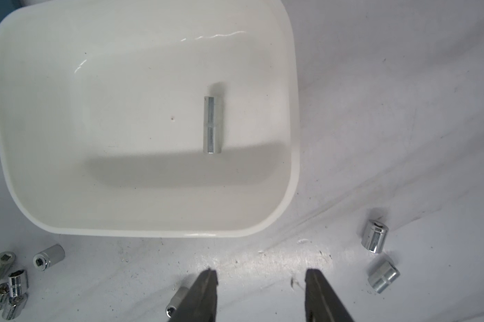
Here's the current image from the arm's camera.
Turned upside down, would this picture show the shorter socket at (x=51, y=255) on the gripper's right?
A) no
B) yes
B
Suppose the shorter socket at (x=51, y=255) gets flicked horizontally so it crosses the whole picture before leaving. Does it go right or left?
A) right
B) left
A
